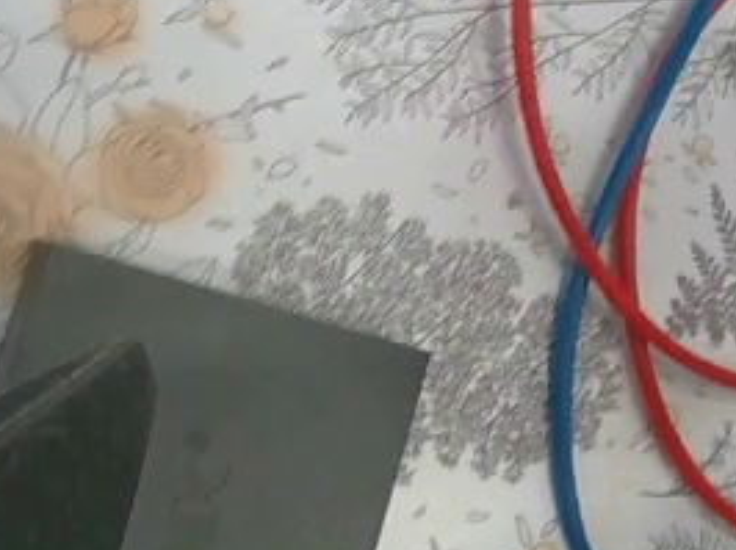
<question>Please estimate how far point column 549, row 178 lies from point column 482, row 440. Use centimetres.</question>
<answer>8.0 centimetres</answer>
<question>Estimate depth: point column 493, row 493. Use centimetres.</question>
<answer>32.5 centimetres</answer>
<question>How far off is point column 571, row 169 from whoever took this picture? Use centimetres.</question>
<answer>33.0 centimetres</answer>
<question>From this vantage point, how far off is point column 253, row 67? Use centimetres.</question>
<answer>28.8 centimetres</answer>
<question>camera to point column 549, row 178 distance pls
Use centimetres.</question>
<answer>31.1 centimetres</answer>
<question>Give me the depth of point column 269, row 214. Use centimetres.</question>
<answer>29.2 centimetres</answer>
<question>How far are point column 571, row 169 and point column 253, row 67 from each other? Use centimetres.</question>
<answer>10.4 centimetres</answer>
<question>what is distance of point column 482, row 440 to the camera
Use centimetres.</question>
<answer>32.2 centimetres</answer>
